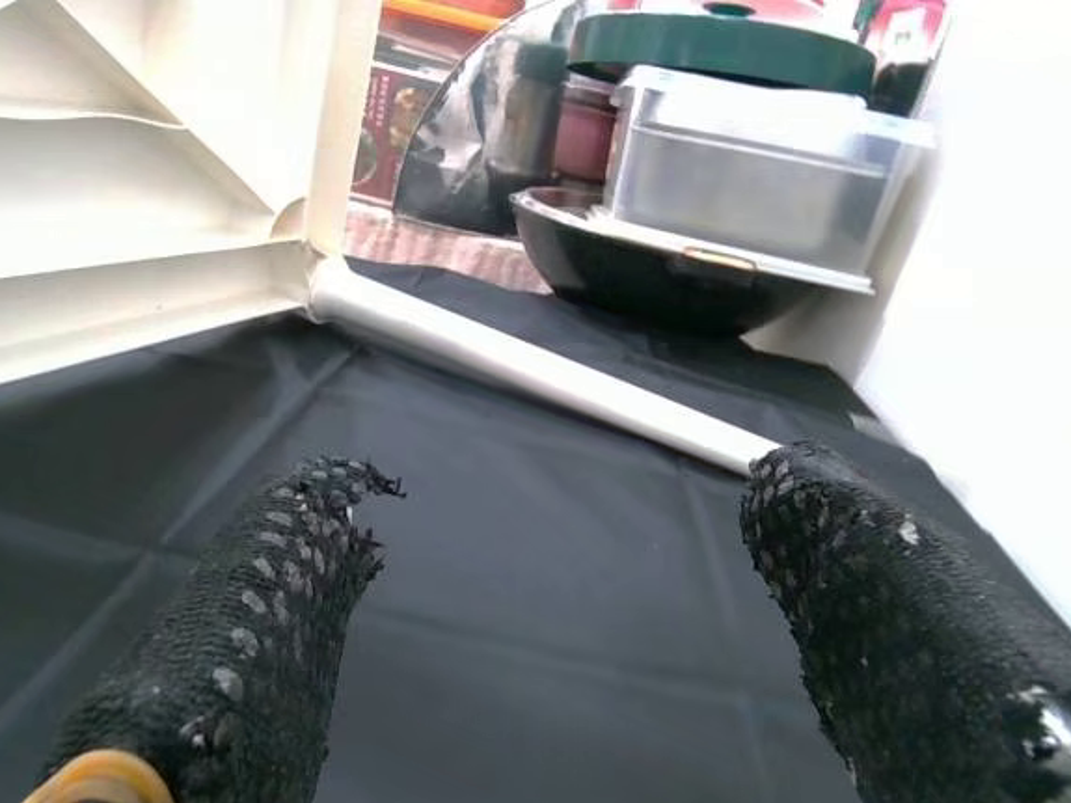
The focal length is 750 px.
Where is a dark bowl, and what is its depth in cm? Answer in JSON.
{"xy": [691, 287], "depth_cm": 74.3}
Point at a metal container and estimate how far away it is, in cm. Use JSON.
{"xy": [790, 176], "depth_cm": 69.3}
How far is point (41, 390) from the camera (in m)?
0.398
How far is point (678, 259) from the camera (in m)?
0.716
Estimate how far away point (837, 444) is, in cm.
58.2
